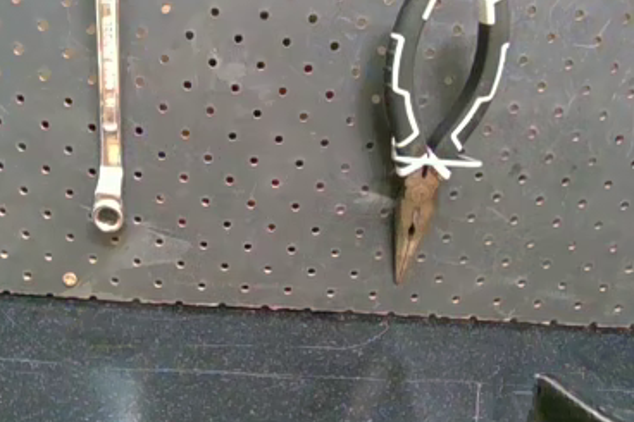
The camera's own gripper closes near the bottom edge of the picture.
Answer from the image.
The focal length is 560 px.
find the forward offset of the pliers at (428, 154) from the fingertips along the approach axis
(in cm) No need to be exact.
around 20 cm
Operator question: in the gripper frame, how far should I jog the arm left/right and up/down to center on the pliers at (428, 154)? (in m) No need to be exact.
right by 0.08 m / down by 0.03 m
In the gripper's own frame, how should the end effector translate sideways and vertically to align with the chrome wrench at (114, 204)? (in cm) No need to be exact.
left by 9 cm / down by 6 cm
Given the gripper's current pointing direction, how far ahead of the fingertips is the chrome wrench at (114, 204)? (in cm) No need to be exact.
around 20 cm
